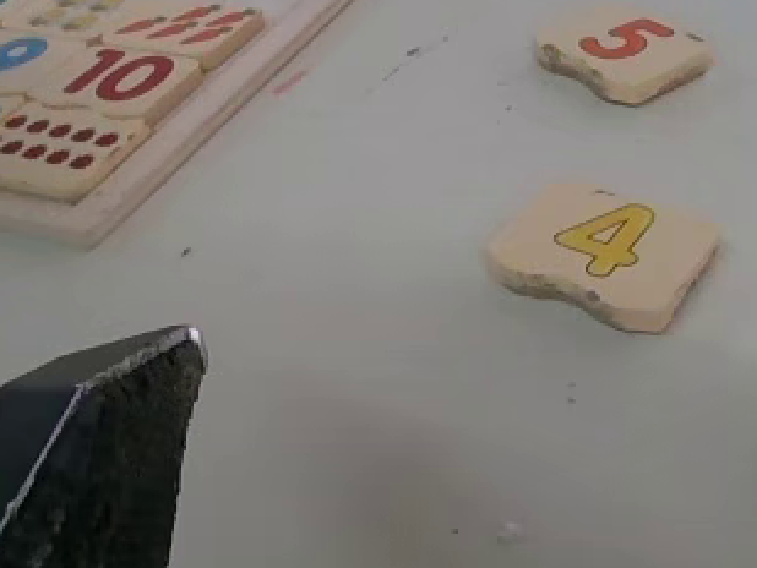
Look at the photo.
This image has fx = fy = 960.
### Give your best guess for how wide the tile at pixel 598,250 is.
3.6cm

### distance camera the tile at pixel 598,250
16.7cm

